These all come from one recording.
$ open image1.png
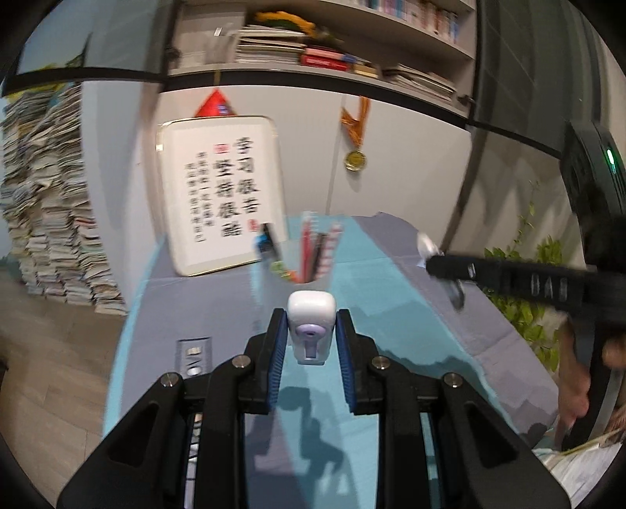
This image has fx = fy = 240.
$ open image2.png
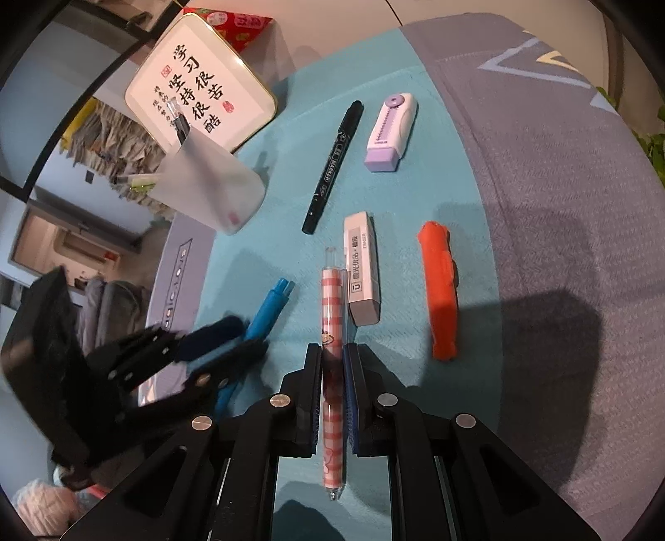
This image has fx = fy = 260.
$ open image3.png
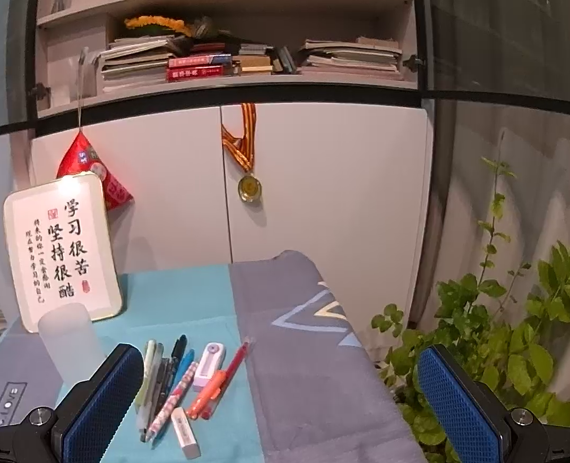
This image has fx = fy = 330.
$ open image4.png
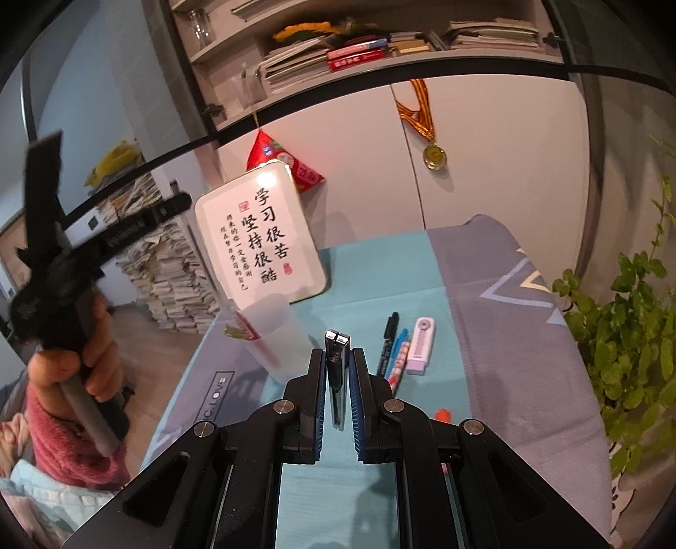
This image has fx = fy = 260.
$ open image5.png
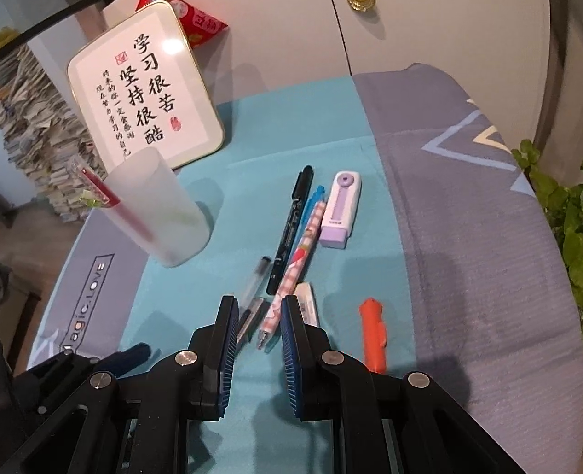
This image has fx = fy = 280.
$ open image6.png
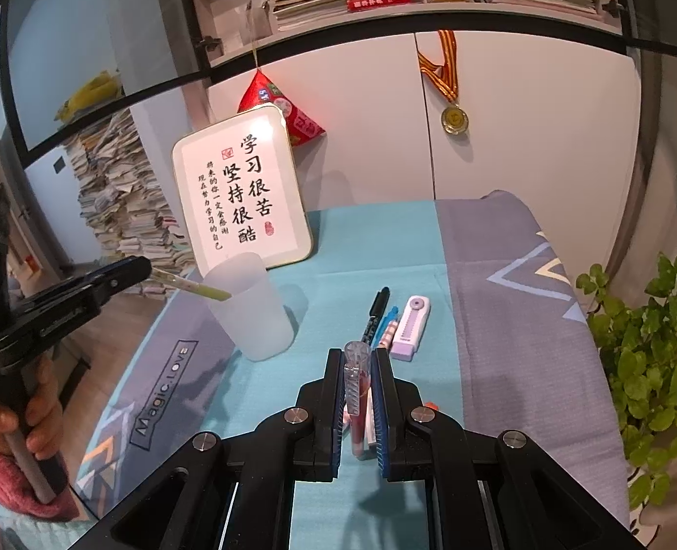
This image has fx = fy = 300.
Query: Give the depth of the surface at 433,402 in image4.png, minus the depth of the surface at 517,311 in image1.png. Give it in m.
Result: -0.285 meters
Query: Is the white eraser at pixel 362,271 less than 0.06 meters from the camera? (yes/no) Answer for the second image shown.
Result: no
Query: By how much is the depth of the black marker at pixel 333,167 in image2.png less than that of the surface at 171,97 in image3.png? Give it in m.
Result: 0.517 meters
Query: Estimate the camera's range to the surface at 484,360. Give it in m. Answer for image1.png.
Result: 0.248 meters
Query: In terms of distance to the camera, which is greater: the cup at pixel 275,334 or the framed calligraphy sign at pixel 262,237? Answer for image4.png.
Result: the framed calligraphy sign
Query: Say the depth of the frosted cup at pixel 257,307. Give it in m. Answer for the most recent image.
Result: 0.277 meters
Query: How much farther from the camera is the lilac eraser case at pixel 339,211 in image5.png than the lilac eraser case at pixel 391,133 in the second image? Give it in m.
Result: 0.086 meters
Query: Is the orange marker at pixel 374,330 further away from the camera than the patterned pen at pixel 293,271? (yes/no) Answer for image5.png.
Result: no
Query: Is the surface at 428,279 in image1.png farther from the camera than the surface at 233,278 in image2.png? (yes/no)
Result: yes
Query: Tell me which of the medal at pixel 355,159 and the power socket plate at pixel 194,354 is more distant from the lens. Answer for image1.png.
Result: the medal
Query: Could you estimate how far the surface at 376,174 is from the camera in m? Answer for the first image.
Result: 0.717 meters
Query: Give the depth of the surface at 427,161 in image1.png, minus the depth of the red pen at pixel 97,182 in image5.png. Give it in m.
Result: 0.552 meters
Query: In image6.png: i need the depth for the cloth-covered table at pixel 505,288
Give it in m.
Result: 0.312 meters
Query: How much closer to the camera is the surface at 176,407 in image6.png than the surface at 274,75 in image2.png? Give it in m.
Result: 0.195 meters
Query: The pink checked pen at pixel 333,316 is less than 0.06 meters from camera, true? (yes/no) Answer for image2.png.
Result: no
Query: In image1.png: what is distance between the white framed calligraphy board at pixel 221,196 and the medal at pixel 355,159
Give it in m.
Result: 0.460 meters
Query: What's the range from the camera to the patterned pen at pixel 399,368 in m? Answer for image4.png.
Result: 0.273 meters
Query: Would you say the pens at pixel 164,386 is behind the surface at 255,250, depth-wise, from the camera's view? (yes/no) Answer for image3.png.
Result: no
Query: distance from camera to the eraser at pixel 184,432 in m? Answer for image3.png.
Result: 0.274 meters
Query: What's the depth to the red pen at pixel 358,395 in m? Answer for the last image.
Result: 0.115 meters
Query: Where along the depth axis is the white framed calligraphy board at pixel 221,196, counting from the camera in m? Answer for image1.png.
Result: 0.338 meters
